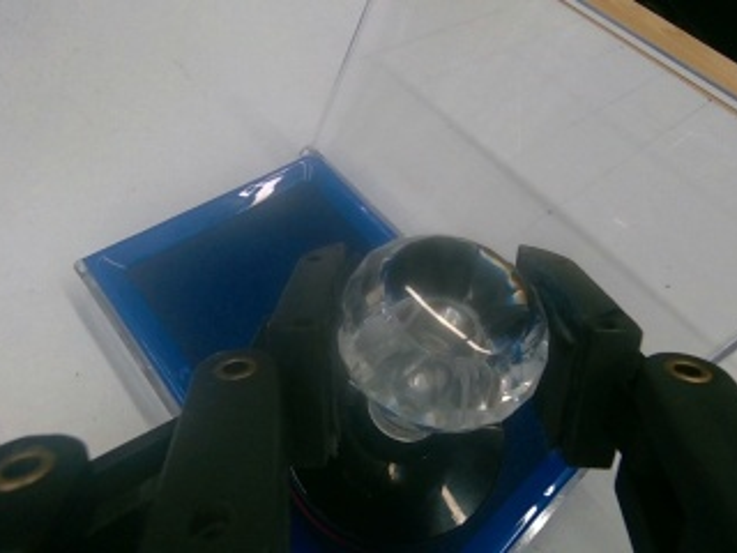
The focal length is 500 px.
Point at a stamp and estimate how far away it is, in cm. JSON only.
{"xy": [441, 335], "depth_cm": 8.0}
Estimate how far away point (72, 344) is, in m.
0.145
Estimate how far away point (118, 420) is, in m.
0.135
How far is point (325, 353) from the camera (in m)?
0.078
